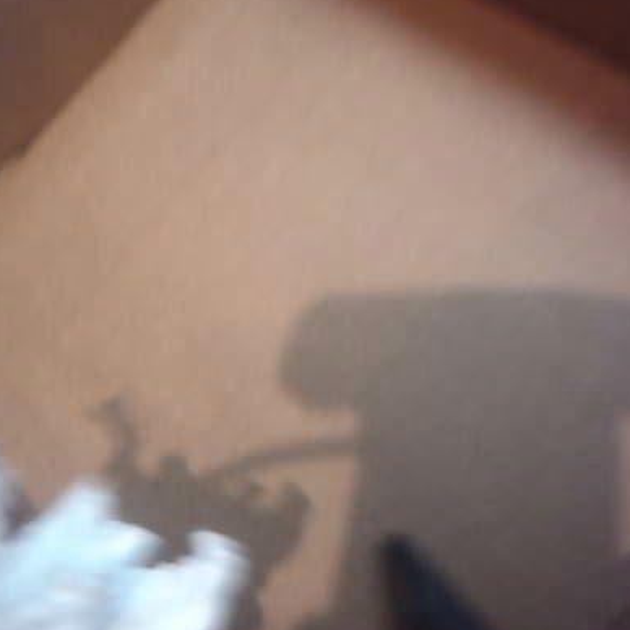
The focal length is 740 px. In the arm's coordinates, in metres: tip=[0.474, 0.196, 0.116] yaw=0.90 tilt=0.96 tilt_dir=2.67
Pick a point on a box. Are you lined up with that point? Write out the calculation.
Box: at (309, 210)
Spot straight below the gripper: (291, 566)
Offset right in the image ≈ 0.007 m
Offset up in the image ≈ 0.086 m
Image right, in the arm's axes = (cos(yaw), sin(yaw)) = (cos(0.90), sin(0.90)) = (0.622, 0.783)
Image up, in the arm's axes = (-sin(yaw), cos(yaw)) = (-0.783, 0.622)
Move = offset right * image right + offset up * image up = 0.007 * (0.622, 0.783) + 0.086 * (-0.783, 0.622) = (-0.063, 0.059) m
Goal = tip + move = (0.474, 0.196) + (-0.063, 0.059) = (0.411, 0.255) m
Length of the move = sqrt((-0.063)^2 + 0.059^2) = 0.086 m
Lined up (within 0.02 m)? 0.086 >= 0.02, so no
